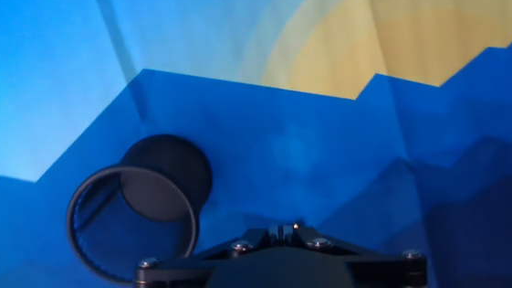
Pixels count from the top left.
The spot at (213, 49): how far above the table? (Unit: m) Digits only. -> 0.000
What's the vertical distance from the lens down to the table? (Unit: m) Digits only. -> 0.367
